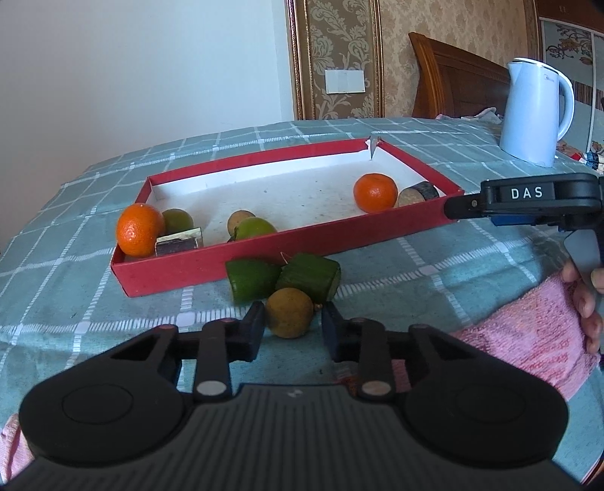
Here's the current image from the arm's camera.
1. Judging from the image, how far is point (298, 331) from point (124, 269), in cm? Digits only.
12.9
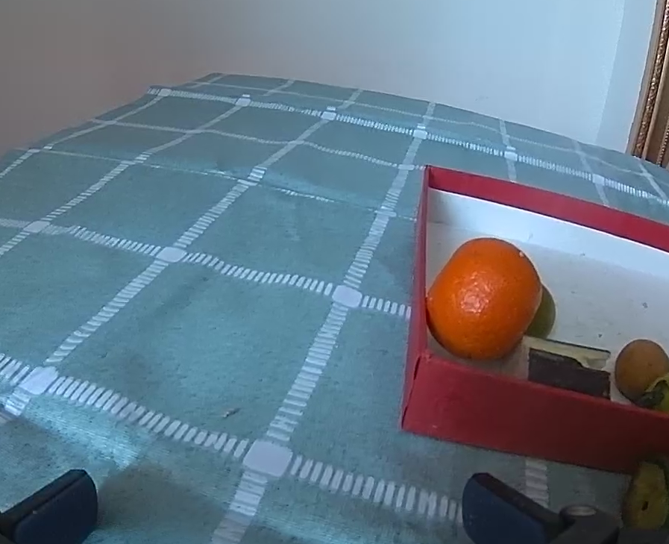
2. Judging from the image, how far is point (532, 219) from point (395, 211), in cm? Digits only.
8.6
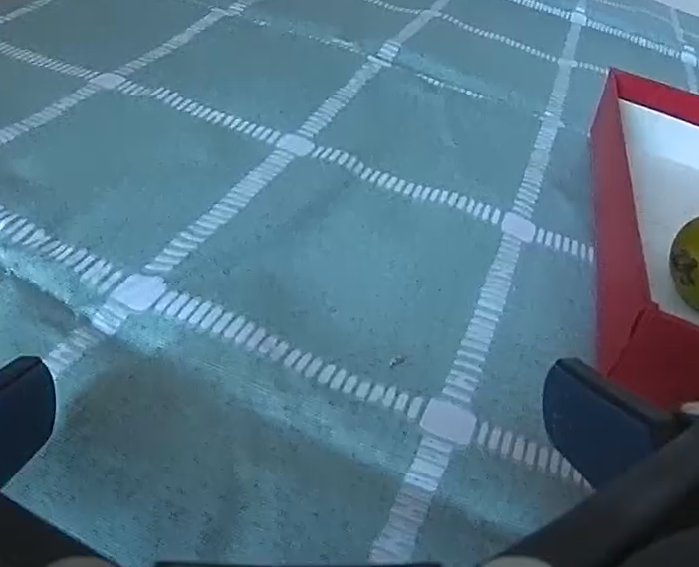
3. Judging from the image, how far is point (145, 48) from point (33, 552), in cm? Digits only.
29.9
